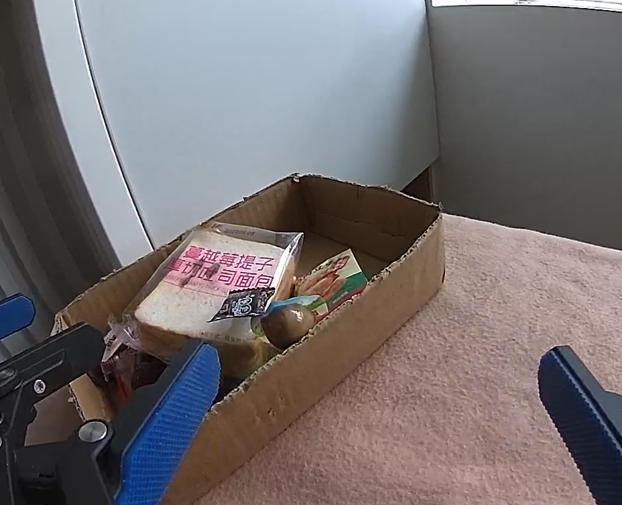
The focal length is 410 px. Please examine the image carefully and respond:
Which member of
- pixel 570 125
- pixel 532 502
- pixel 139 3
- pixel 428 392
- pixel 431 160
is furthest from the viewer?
pixel 431 160

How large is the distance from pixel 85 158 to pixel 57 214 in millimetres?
151

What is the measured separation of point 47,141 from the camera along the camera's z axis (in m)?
0.37

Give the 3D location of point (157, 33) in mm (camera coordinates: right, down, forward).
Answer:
(-150, -199, 329)

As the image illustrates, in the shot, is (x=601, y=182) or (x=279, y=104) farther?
(x=601, y=182)

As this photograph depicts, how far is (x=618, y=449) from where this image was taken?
0.187 feet

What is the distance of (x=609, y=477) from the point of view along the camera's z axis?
5.7 centimetres

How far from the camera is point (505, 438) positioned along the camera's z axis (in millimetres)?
188

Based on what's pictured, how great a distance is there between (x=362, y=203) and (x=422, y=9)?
541mm

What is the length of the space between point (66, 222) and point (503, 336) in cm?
45.6

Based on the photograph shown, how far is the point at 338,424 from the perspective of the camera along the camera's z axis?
0.22 metres

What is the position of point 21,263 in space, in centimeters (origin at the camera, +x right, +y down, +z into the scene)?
(-33.8, 1.7, 39.3)

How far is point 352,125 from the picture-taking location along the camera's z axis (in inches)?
23.13

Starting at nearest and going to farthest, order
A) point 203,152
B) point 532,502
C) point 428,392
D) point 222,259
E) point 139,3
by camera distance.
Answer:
1. point 532,502
2. point 428,392
3. point 222,259
4. point 139,3
5. point 203,152

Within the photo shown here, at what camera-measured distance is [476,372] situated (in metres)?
0.23

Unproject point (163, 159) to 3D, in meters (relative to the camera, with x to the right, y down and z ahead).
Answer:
(-0.144, -0.087, 0.376)

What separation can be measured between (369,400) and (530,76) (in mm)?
644

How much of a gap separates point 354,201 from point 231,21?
24.0 centimetres

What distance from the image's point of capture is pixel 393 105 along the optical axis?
65.3 centimetres

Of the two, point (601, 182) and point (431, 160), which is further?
point (431, 160)

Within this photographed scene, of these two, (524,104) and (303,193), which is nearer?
(303,193)

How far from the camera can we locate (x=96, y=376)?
10.51 inches

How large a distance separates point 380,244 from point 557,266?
0.15 meters
